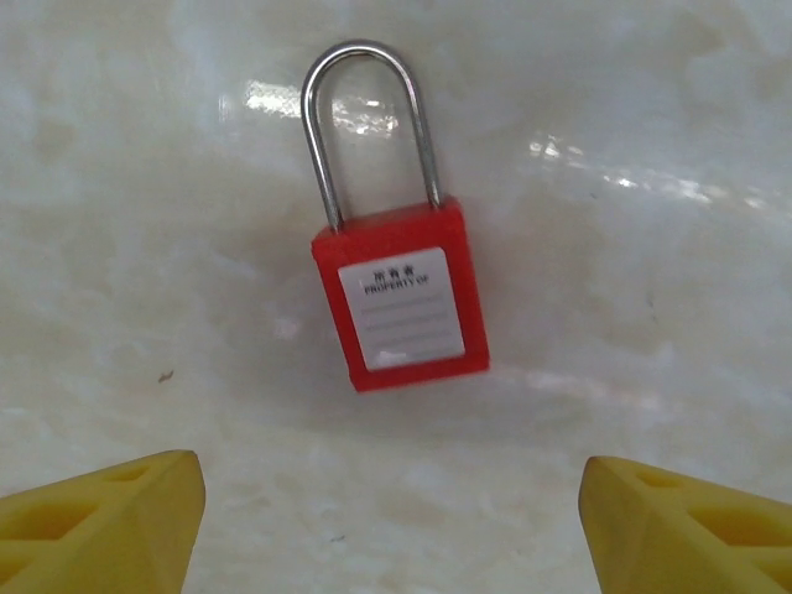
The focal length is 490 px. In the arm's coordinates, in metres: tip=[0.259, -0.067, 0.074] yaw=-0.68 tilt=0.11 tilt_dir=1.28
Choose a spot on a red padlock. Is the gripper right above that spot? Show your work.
Red padlock: at (402, 297)
Where the gripper would land: (398, 375)
Gap right in the picture ≈ 0.001 m
Gap up in the picture ≈ 0.023 m
Picture right, in the arm's axes = (cos(yaw), sin(yaw)) = (cos(-0.68), sin(-0.68)) = (0.778, -0.629)
Picture up, in the arm's axes = (-sin(yaw), cos(yaw)) = (0.629, 0.778)
Move = gap right · picture right + gap up · picture up = 0.001 · (0.778, -0.629) + 0.023 · (0.629, 0.778) = (0.015, 0.017) m
New position = tip + move = (0.259, -0.067) + (0.015, 0.017) = (0.274, -0.050) m
Length of the move = √(0.015² + 0.017²) = 0.023 m
Lined up (within 0.02 m)? 0.023 ≥ 0.02, so no
